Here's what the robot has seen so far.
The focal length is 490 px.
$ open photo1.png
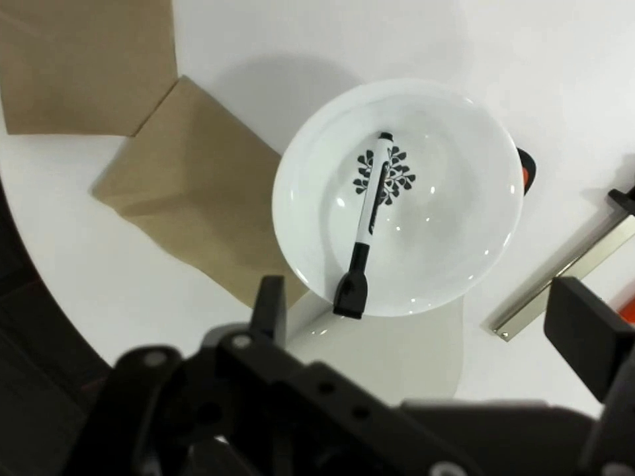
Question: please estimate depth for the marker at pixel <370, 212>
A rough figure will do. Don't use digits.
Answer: Thirty centimetres

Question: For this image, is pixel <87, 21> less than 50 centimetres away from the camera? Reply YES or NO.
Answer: YES

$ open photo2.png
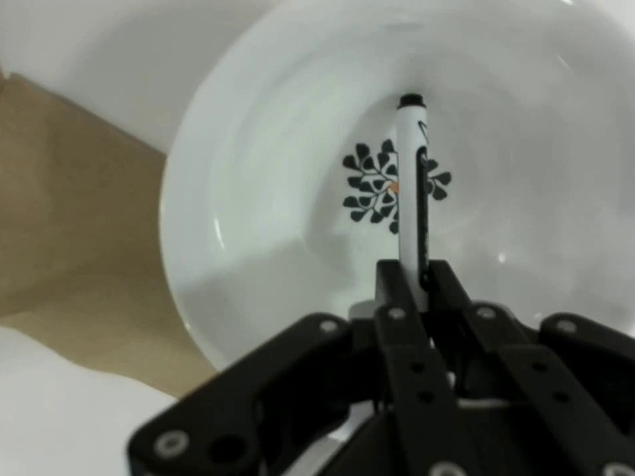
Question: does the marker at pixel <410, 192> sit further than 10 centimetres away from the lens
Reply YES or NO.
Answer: YES

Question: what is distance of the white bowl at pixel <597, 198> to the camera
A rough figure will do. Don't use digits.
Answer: Fifteen centimetres

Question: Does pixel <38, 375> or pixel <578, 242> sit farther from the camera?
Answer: Pixel <38, 375>

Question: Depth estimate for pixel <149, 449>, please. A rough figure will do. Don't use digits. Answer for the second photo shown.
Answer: Eight centimetres

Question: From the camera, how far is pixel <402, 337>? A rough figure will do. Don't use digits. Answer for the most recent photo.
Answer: Eleven centimetres

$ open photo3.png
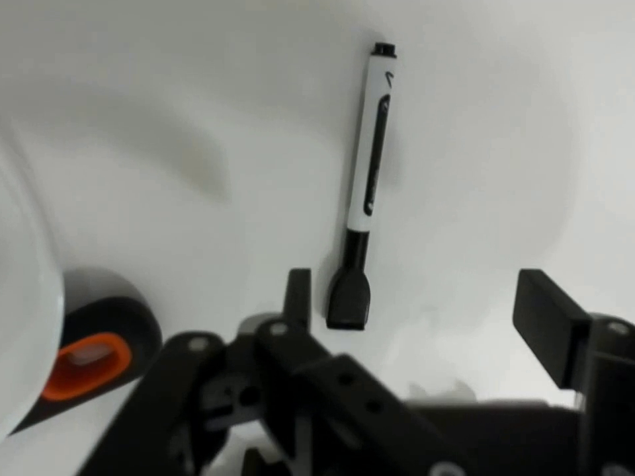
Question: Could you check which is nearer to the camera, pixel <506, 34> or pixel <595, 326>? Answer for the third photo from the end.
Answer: Pixel <595, 326>

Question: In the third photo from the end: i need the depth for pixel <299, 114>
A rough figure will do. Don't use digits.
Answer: Thirty-two centimetres

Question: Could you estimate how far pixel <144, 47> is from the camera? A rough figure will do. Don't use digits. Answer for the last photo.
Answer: Nineteen centimetres

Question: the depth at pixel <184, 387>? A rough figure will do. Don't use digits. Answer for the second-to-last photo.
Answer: Twenty-three centimetres

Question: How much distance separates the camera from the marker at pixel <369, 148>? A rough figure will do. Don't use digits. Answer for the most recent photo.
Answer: Twenty-one centimetres

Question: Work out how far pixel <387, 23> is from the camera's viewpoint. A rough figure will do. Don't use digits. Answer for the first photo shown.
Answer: Thirty centimetres

